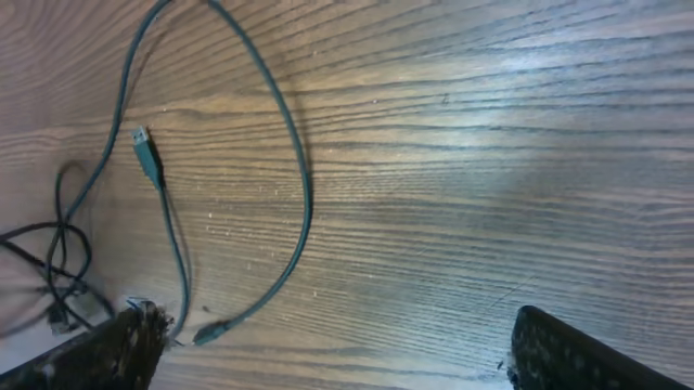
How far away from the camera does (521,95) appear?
6.17 inches

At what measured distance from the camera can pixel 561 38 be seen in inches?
5.78

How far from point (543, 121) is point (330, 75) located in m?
0.111

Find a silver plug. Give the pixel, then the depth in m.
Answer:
[144, 146], 0.271 m

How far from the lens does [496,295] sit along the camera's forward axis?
175 millimetres

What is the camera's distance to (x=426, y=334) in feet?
0.640

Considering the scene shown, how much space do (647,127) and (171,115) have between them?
0.280 meters

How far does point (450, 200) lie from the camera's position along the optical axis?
178 mm

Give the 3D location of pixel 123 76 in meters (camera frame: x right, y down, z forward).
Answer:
(-0.175, -0.093, 0.276)

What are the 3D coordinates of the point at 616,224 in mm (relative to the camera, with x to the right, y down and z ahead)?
(116, 13, 148)

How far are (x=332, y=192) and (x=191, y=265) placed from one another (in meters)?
0.145

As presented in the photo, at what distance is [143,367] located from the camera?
0.083 meters

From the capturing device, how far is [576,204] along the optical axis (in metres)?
0.154

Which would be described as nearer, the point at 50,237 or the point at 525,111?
the point at 525,111

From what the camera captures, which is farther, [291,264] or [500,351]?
[291,264]

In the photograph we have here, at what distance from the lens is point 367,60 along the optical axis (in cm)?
18.7

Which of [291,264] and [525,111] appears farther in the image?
[291,264]

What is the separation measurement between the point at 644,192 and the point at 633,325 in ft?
0.191
